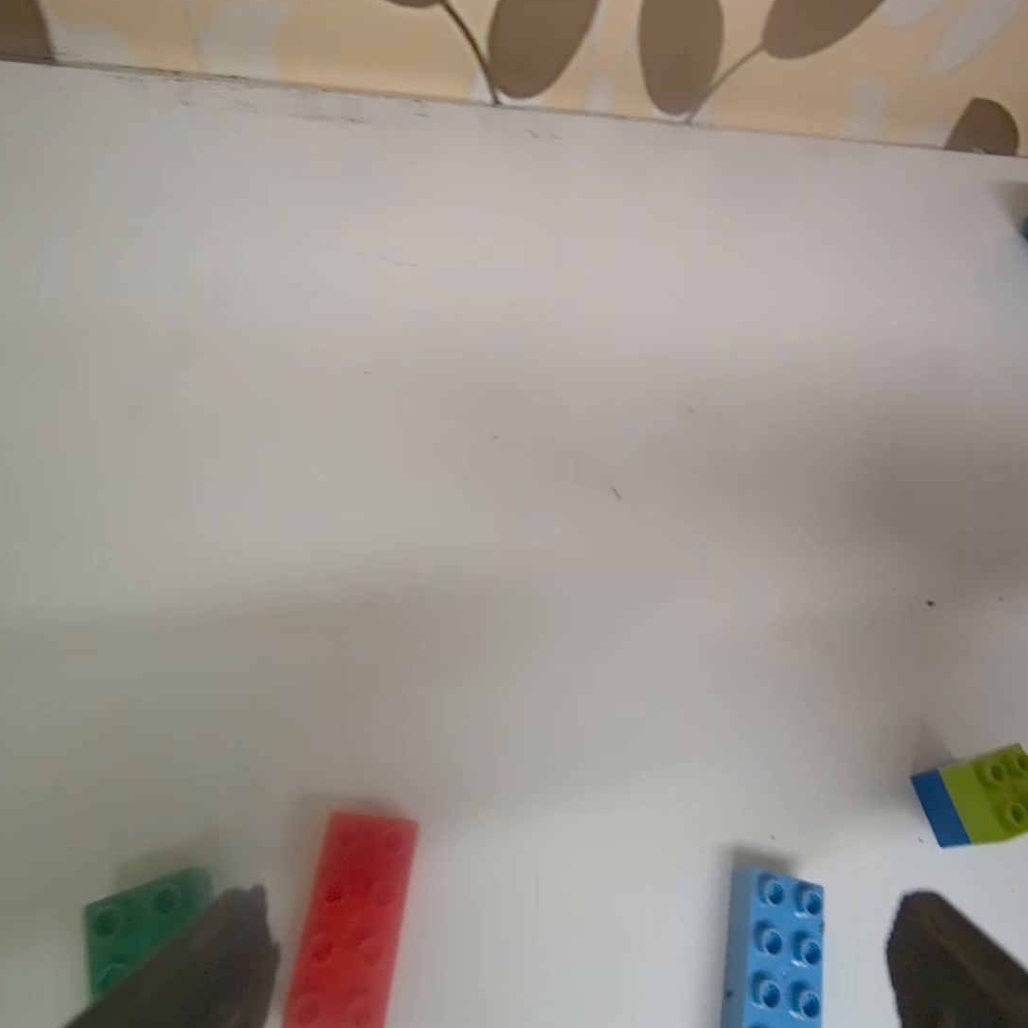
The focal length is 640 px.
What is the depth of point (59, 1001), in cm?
20.5
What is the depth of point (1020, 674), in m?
0.348
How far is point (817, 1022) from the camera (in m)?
0.238
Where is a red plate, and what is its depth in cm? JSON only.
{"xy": [352, 925], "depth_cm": 21.4}
